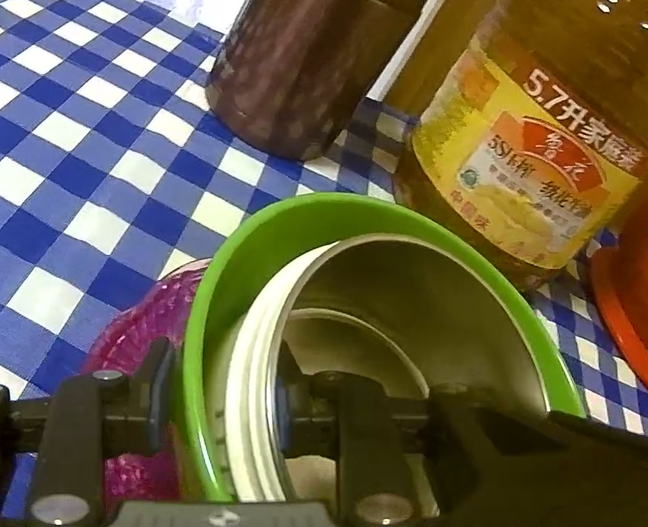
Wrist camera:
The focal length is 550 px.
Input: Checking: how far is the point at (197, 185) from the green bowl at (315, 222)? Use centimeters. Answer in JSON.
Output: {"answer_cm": 17.4}
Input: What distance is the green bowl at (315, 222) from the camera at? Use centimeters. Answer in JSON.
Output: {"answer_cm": 17.6}
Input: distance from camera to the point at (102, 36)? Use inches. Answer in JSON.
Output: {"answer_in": 15.0}
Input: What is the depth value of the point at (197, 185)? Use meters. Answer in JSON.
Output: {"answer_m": 0.329}
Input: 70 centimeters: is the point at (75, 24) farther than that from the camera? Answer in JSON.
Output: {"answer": false}
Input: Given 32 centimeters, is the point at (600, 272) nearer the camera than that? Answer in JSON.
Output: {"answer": false}
